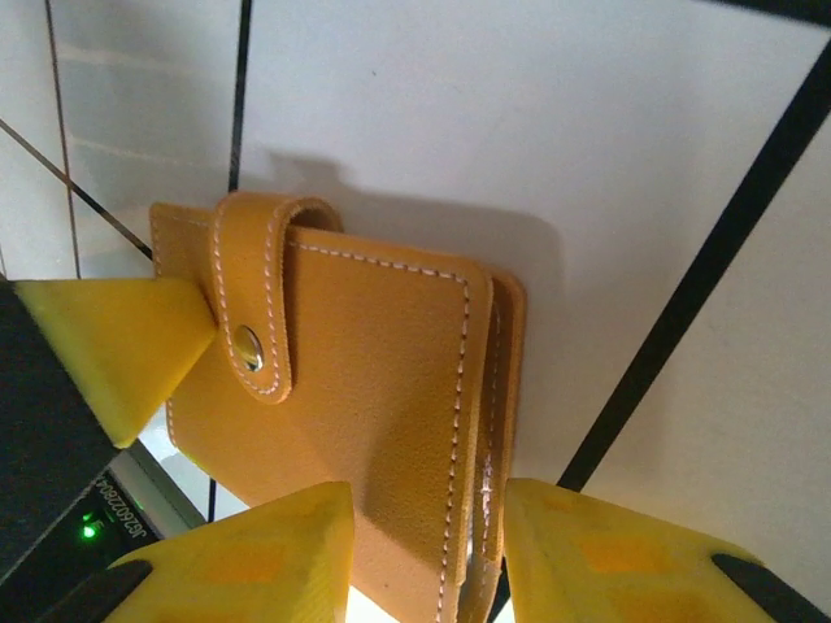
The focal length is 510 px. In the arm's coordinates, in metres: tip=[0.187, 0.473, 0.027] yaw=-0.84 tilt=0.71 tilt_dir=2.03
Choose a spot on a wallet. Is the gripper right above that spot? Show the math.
Wallet: at (378, 377)
Spot straight below the gripper: (426, 506)
Error right in the image ≈ -0.008 m
Error up in the image ≈ 0.024 m
Image right, in the arm's axes = (cos(yaw), sin(yaw)) = (cos(-0.84), sin(-0.84)) = (0.667, -0.745)
Image up, in the arm's axes = (-sin(yaw), cos(yaw)) = (0.745, 0.667)
Move = error right × image right + error up × image up = -0.008 × (0.667, -0.745) + 0.024 × (0.745, 0.667) = (0.013, 0.022) m
New position = tip + move = (0.187, 0.473) + (0.013, 0.022) = (0.200, 0.495) m
Distance to move = √(0.013² + 0.022²) = 0.026 m
Lined up (within 0.02 m)? 0.026 ≥ 0.02, so no
